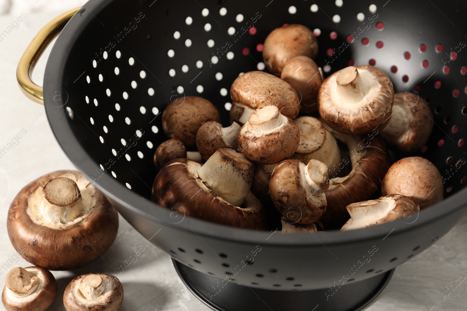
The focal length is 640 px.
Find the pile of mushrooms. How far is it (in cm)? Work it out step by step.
Location: (299, 148)
Opposite edges: (154, 155), (428, 139)
Apparent size = √((428 - 154)² + (155 - 139)²) = 274 px
True size ≈ 15.2 cm
Distance from the camera = focal length · true size / apparent size = 640 · 15.2 / 274 = 35.5 cm
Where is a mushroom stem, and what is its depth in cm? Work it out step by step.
Location: (228, 175)
Opposite edges: (214, 153), (242, 202)
Apparent size = √((242 - 214)² + (202 - 153)²) = 56 px
True size ≈ 3.0 cm
Distance from the camera = focal length · true size / apparent size = 640 · 3.0 / 56 = 34.3 cm
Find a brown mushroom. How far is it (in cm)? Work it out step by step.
Location: (211, 190)
Opposite edges: (156, 177), (261, 205)
Apparent size = √((261 - 156)² + (205 - 177)²) = 109 px
True size ≈ 5.6 cm
Distance from the camera = focal length · true size / apparent size = 640 · 5.6 / 109 = 32.9 cm
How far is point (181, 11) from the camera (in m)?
0.399
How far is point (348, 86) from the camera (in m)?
0.349
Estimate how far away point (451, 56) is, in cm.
38.9
